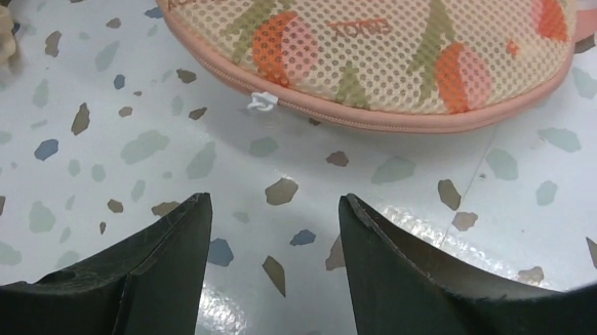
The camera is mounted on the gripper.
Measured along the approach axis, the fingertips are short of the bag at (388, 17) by 2.1 in.
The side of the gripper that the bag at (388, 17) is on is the right.
